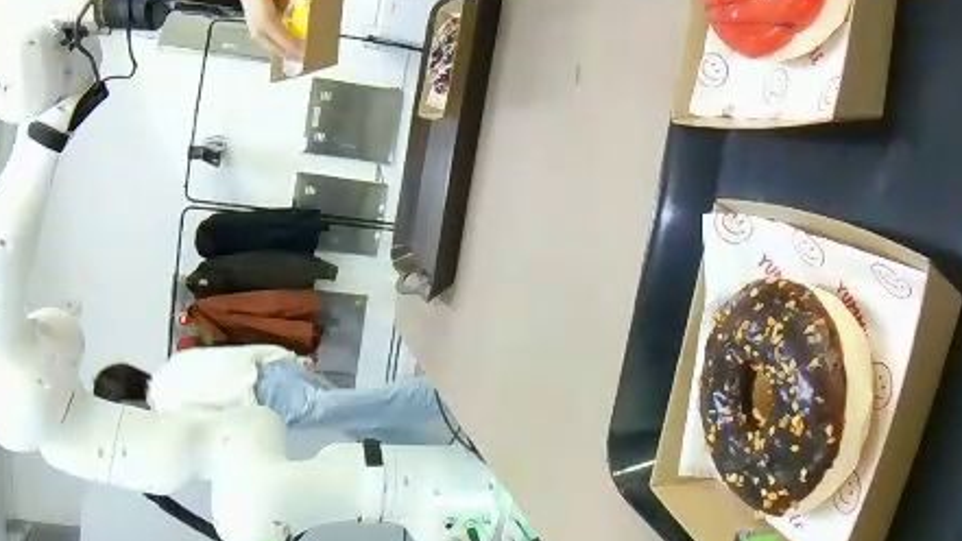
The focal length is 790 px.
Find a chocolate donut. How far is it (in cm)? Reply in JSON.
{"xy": [784, 398], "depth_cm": 28.1}
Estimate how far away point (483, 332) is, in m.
0.773
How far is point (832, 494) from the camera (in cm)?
27.3
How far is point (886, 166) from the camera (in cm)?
28.6
